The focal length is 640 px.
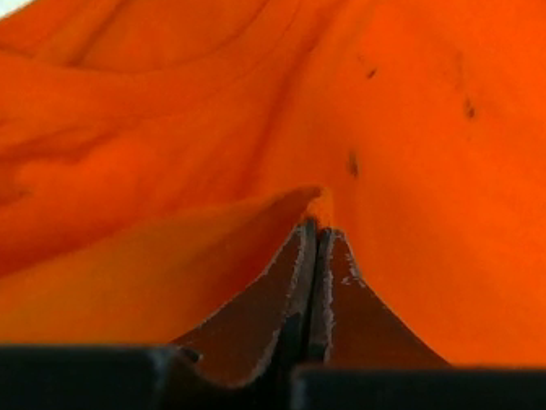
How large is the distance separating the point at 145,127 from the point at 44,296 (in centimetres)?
8.2

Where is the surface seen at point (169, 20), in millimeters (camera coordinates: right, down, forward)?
(-45, -82, 285)

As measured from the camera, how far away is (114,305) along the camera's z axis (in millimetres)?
288

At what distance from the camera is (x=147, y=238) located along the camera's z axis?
0.286m

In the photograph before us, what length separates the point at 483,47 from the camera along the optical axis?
34.2 centimetres

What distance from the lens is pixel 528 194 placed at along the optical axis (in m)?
0.360

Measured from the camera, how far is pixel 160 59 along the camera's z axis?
0.934ft

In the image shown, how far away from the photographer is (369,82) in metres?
0.319

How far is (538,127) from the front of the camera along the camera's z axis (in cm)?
35.9

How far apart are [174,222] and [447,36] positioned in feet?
0.576

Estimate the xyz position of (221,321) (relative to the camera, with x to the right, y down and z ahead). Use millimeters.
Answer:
(-7, 16, 92)

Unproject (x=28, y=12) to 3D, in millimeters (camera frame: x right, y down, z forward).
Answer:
(-98, -78, 264)

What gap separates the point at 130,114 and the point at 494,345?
23.6cm

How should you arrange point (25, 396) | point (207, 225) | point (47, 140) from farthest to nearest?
point (207, 225)
point (47, 140)
point (25, 396)

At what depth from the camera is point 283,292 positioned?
103 mm

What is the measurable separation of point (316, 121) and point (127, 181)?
93 millimetres

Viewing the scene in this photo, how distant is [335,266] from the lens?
0.115m

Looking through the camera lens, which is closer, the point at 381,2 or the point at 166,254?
the point at 166,254

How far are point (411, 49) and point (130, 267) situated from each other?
0.581ft

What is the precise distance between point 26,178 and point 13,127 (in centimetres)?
2.3

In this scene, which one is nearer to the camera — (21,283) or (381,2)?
(21,283)

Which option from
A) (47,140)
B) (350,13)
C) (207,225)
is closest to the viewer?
(47,140)

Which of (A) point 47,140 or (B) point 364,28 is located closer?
(A) point 47,140
